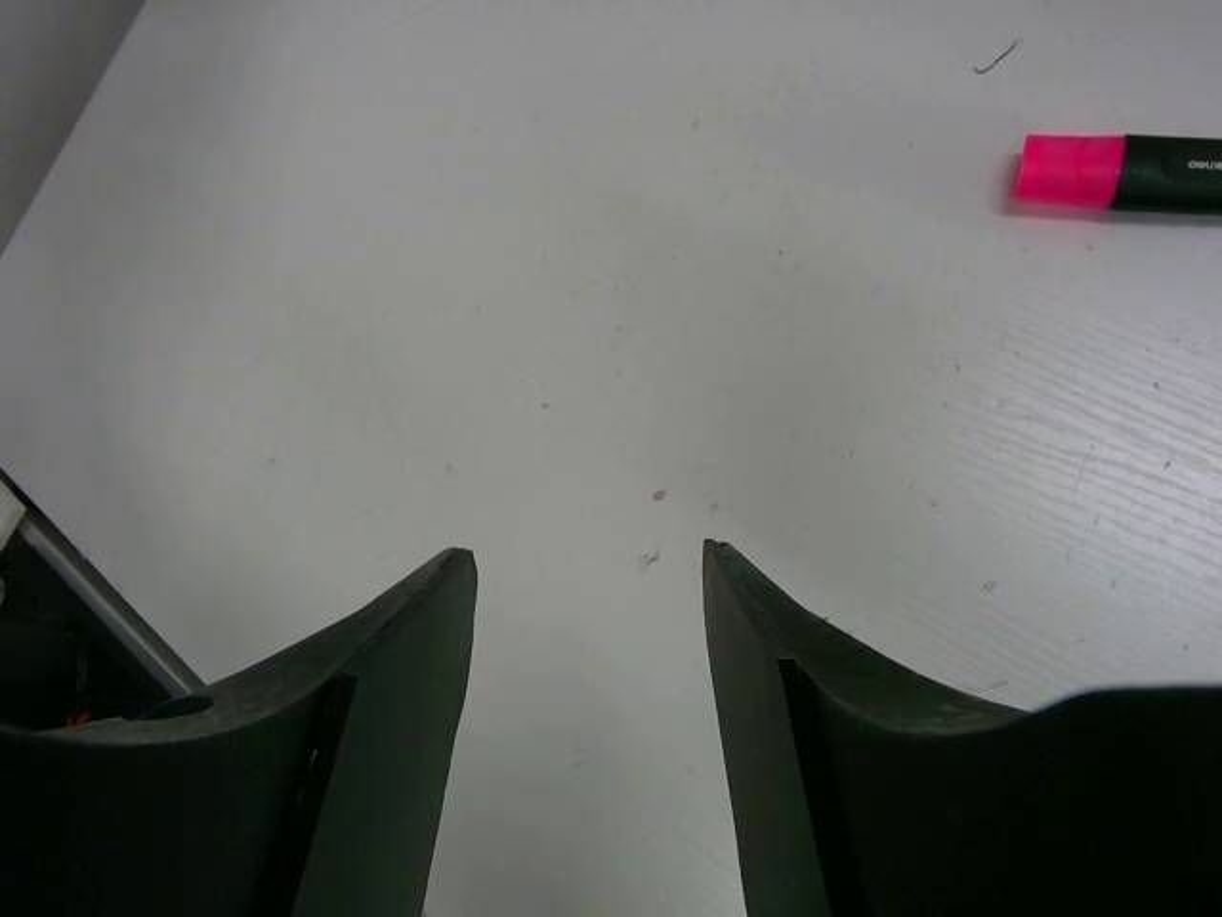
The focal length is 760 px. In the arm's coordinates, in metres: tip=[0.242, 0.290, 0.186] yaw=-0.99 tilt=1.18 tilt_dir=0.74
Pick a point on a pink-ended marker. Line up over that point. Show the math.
Pink-ended marker: pixel (1104, 172)
Spot straight below the gripper: (755, 618)
Offset right in the image ≈ 0.138 m
Offset up in the image ≈ 0.146 m
Image right, in the arm's axes = (cos(yaw), sin(yaw)) = (cos(-0.99), sin(-0.99)) = (0.549, -0.836)
Image up, in the arm's axes = (-sin(yaw), cos(yaw)) = (0.836, 0.549)
Move = offset right * image right + offset up * image up = 0.138 * (0.549, -0.836) + 0.146 * (0.836, 0.549) = (0.198, -0.035) m
Goal = tip + move = (0.242, 0.290) + (0.198, -0.035) = (0.440, 0.255) m
Distance to move = sqrt(0.198^2 + (-0.035)^2) = 0.201 m
Lined up before the move (within 0.02 m)? 0.201 >= 0.02, so no
